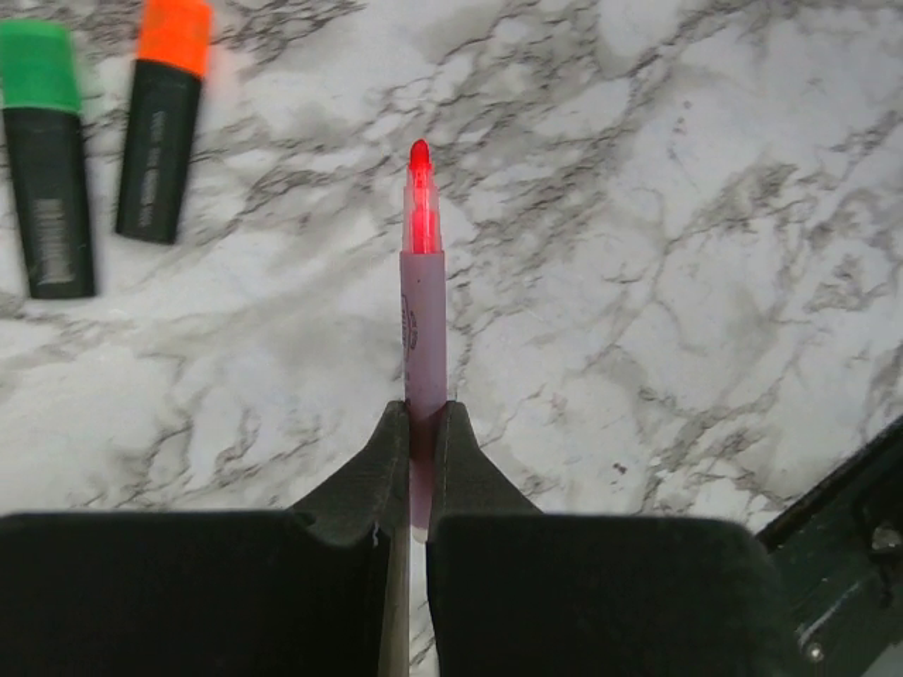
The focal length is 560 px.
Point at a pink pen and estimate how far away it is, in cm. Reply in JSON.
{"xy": [421, 257], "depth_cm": 12.8}
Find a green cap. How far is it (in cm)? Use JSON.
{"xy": [35, 48], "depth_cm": 21.1}
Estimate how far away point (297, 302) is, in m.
0.260
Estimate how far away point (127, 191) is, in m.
0.225
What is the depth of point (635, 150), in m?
0.334
